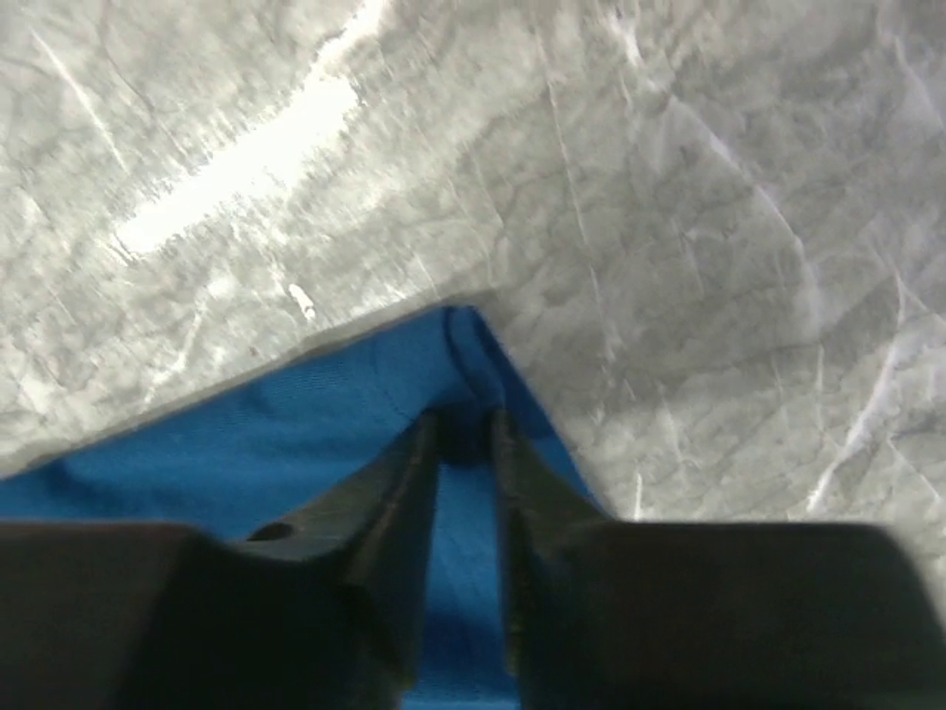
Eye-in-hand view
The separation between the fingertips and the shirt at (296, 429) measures 46 mm.
